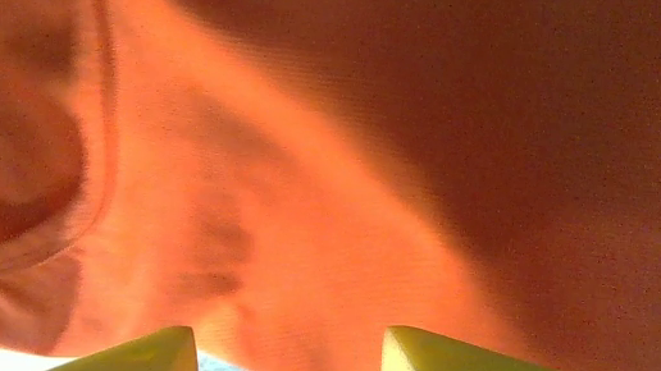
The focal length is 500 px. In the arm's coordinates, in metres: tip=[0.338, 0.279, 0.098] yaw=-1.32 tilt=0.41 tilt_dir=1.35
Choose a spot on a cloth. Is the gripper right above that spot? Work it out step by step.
Cloth: at (382, 46)
Going straight down, the gripper lands at: (367, 222)
Offset right in the image: about 0.003 m
Offset up in the image: about 0.052 m
Image right, in the arm's axes = (cos(yaw), sin(yaw)) = (cos(-1.32), sin(-1.32)) = (0.248, -0.969)
Image up, in the arm's axes = (-sin(yaw), cos(yaw)) = (0.969, 0.248)
Move = offset right * image right + offset up * image up = 0.003 * (0.248, -0.969) + 0.052 * (0.969, 0.248) = (0.051, 0.010) m
Target = tip + move = (0.338, 0.279) + (0.051, 0.010) = (0.389, 0.289) m
Distance to move = sqrt(0.051^2 + 0.010^2) = 0.052 m
Lined up (within 0.02 m)? 0.052 >= 0.02, so no
